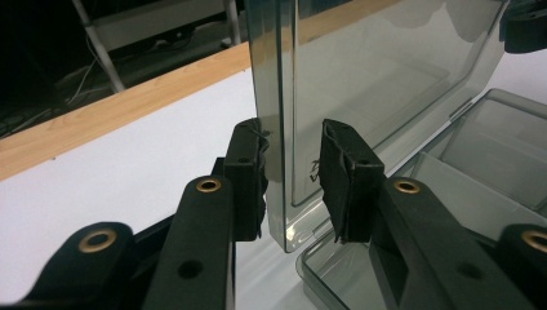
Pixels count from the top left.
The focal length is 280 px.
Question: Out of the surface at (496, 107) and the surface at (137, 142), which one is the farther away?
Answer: The surface at (137, 142) lies farther out.

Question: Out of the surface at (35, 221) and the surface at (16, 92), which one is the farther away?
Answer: The surface at (16, 92) lies farther out.

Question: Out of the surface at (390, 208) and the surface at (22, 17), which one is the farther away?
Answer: The surface at (22, 17) lies farther out.

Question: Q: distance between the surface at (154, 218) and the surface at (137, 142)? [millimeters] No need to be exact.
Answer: 87 mm or so.

